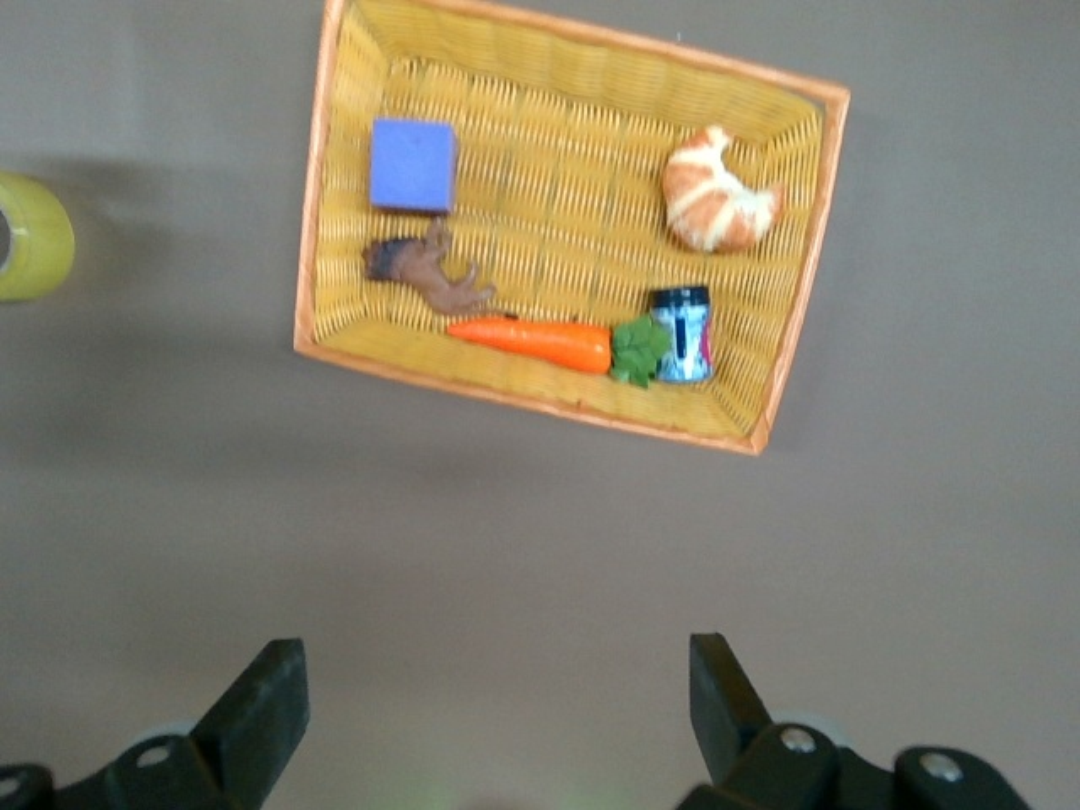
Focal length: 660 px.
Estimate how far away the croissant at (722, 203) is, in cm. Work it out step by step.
True span ≈ 9.5 cm
Opposite edges: (672, 156), (759, 238)
Span in the image = √((759 − 672)² + (238 − 156)²) = 120 px
Depth = focal length × true span / span in the image = 660 × 9.5 / 120 = 52.2 cm
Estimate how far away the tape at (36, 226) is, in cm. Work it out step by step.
True span ≈ 9.6 cm
Opposite edges: (37, 183), (37, 297)
Span in the image = 297 − 183 = 114 px
Depth = focal length × true span / span in the image = 660 × 9.6 / 114 = 55.6 cm
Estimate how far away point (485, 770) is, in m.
0.654
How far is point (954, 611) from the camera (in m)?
0.618
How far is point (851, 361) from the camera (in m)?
0.578
